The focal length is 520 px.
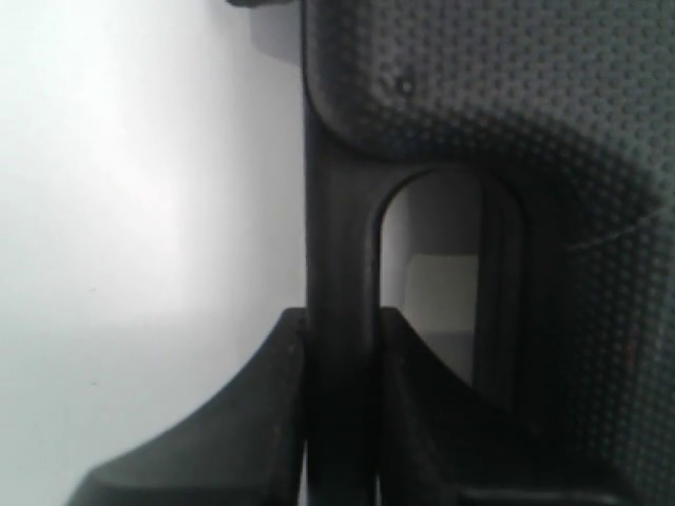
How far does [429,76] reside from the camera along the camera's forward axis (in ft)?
0.24

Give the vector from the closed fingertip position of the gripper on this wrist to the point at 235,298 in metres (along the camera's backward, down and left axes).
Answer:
(-0.019, -0.013, 0.028)

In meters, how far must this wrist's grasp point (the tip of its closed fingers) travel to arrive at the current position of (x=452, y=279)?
0.04

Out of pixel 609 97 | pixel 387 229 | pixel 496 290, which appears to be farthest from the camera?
pixel 387 229

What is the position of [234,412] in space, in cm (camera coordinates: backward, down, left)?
(-7.3, 2.6, 1.4)

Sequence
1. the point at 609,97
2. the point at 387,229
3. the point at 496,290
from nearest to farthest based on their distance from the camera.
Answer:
1. the point at 609,97
2. the point at 496,290
3. the point at 387,229

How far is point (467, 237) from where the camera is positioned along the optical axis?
0.13 metres

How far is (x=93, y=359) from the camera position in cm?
14.2

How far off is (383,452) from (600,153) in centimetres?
6.4

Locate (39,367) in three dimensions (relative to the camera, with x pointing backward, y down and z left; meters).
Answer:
(-0.142, 0.037, 0.080)

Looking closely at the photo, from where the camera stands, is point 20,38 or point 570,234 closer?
point 570,234

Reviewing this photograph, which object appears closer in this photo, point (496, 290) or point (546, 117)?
point (546, 117)

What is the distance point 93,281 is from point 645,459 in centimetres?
12.7

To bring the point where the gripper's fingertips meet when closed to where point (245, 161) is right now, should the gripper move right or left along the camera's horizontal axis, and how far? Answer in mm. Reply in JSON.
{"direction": "left", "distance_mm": 24}

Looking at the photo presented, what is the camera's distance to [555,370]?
0.08 meters

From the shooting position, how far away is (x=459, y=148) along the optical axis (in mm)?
77

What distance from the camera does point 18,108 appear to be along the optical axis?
5.04 inches

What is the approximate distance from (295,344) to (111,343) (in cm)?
7.0

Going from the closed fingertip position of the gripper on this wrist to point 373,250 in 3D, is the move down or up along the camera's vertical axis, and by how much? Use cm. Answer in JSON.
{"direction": "up", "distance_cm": 2.8}

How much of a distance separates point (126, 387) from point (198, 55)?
9.1 cm

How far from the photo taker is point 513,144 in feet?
0.25

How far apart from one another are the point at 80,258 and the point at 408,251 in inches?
3.36

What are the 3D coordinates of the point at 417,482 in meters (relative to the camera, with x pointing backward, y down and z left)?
(-0.061, 0.030, -0.010)

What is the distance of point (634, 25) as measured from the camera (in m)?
0.07

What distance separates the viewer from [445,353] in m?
0.14

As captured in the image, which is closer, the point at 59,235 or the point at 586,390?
the point at 586,390
